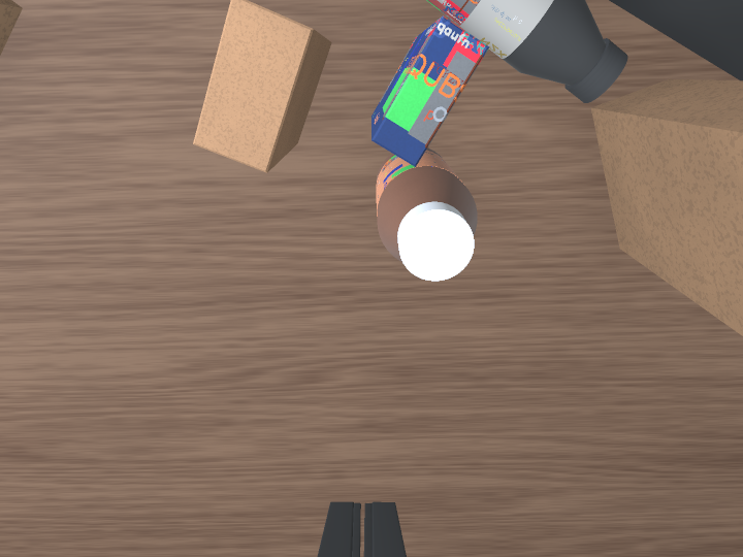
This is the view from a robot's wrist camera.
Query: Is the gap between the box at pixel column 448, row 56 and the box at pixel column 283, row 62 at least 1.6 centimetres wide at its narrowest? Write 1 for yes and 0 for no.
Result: 1
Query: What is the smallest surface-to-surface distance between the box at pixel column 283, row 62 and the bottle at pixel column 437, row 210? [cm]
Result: Approximately 5.1 centimetres
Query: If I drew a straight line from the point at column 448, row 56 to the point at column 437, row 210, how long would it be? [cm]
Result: Approximately 5.5 centimetres
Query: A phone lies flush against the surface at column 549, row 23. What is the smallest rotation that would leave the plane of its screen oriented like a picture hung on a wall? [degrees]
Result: Approximately 87°
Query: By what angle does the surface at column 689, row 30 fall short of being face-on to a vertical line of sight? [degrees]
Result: Approximately 90°
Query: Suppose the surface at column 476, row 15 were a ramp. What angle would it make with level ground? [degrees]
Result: Approximately 49°
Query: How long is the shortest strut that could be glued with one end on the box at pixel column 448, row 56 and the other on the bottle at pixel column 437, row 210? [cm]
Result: Approximately 0.9 centimetres
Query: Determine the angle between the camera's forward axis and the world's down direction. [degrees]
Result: Approximately 22°
